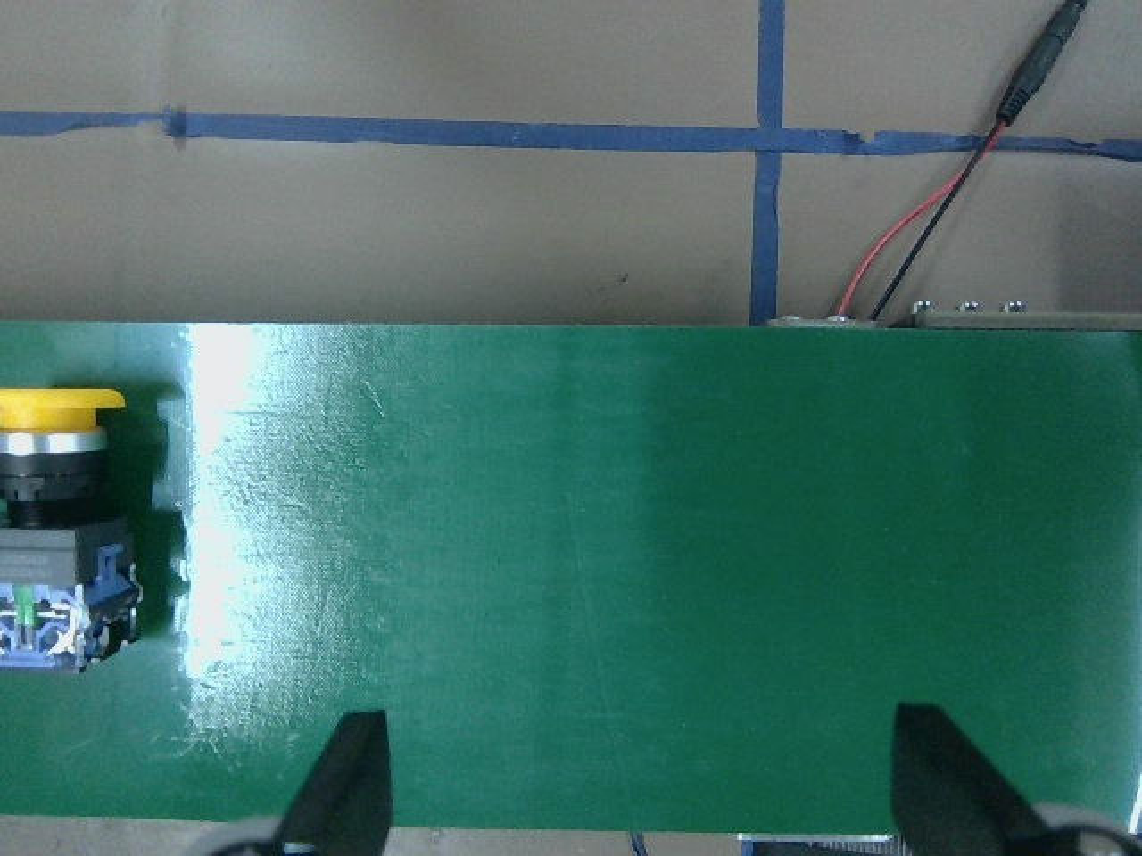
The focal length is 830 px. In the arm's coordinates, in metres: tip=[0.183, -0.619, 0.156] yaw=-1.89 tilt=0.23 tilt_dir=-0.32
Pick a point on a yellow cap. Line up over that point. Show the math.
Yellow cap: at (41, 411)
Where the gripper would land: (618, 658)
Offset right in the picture ~ -0.164 m
Offset up in the picture ~ 0.075 m
Picture right, in the arm's axes = (cos(yaw), sin(yaw)) = (cos(-1.89), sin(-1.89)) = (-0.314, -0.949)
Picture up, in the arm's axes = (-sin(yaw), cos(yaw)) = (0.949, -0.314)
Move = offset right * picture right + offset up * picture up = -0.164 * (-0.314, -0.949) + 0.075 * (0.949, -0.314) = (0.123, 0.132) m
Goal = tip + move = (0.183, -0.619) + (0.123, 0.132) = (0.306, -0.487) m
Distance to move = sqrt(0.123**2 + 0.132**2) = 0.180 m
Lined up before moving (within 0.02 m)? 0.180 >= 0.02, so no
